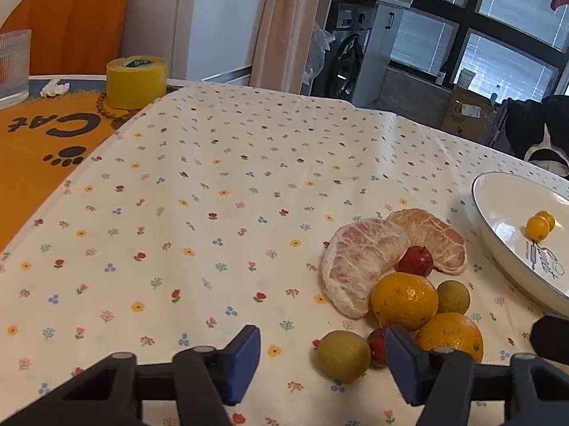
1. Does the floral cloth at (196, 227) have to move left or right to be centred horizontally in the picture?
right
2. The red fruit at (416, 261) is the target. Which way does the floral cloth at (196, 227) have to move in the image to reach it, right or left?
right
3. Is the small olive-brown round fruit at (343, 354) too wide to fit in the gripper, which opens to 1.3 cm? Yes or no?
yes
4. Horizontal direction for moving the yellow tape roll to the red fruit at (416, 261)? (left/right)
right
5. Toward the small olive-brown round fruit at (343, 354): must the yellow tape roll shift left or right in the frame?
right
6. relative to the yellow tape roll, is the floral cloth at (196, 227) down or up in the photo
down
